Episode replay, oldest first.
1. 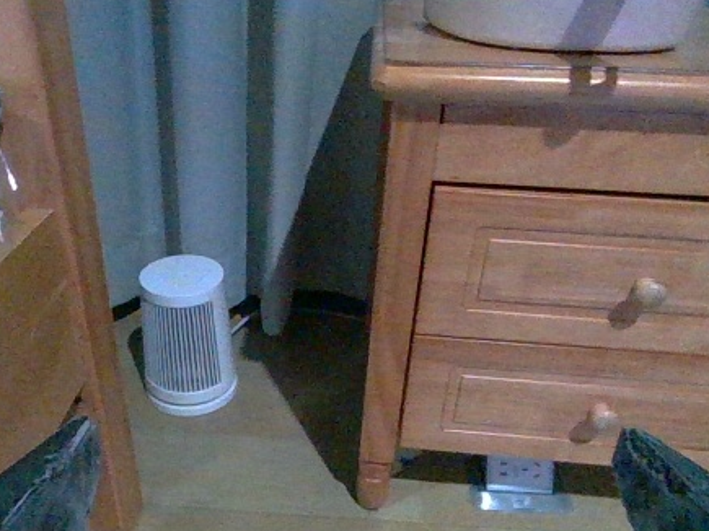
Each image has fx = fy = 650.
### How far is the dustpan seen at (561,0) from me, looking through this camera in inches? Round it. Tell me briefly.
20 inches.

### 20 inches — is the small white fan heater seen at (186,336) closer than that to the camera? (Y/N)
N.

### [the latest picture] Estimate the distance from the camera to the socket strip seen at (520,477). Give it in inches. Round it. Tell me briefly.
Around 31 inches.

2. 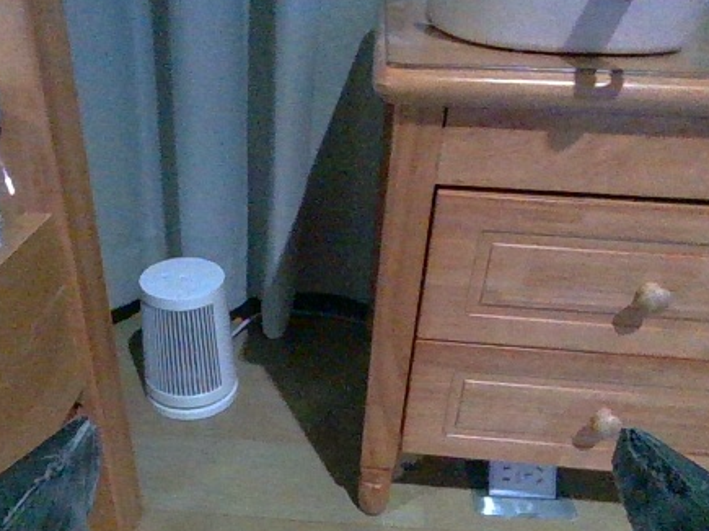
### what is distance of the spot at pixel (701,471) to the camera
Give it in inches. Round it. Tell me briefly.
The camera is 4 inches from the spot at pixel (701,471).

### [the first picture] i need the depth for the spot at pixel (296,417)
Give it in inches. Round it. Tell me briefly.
Somewhere near 35 inches.

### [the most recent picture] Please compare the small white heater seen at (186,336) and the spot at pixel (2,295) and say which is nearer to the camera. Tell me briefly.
The spot at pixel (2,295), I think.

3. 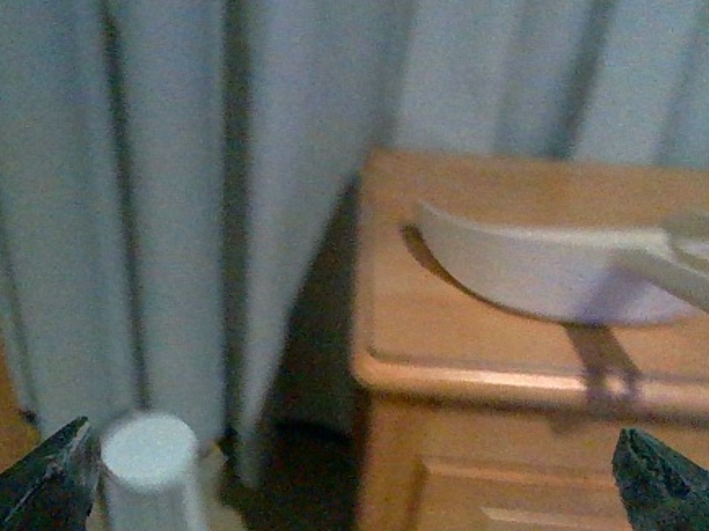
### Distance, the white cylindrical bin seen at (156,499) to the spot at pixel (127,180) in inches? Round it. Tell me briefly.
Around 15 inches, point to point.

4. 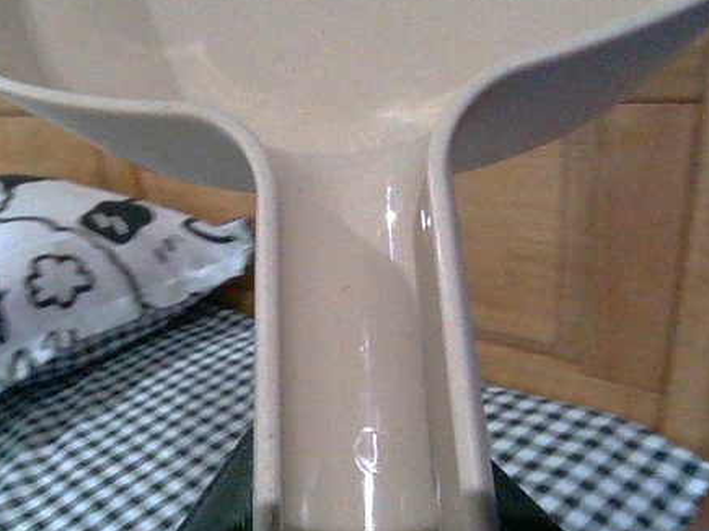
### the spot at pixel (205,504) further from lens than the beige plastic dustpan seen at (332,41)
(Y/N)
N.

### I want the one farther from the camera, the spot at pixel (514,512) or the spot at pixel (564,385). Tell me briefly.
Probably the spot at pixel (564,385).

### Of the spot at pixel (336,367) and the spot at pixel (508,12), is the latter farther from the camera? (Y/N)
Y.

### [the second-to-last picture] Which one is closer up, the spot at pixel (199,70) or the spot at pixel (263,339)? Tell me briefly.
The spot at pixel (199,70) is nearer.

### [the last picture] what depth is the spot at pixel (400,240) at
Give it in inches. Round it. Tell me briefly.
Somewhere near 4 inches.

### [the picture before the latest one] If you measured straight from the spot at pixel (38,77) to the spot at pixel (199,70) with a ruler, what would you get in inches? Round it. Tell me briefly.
Estimated: 6 inches.

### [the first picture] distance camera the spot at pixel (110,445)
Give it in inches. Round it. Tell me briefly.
About 23 inches.

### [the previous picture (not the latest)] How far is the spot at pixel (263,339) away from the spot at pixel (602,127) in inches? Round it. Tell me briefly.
Best guess: 18 inches.

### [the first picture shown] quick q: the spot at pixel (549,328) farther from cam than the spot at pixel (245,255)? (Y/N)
N.

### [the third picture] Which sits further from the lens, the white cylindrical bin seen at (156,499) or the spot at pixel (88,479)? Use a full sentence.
The white cylindrical bin seen at (156,499) is the farther one.

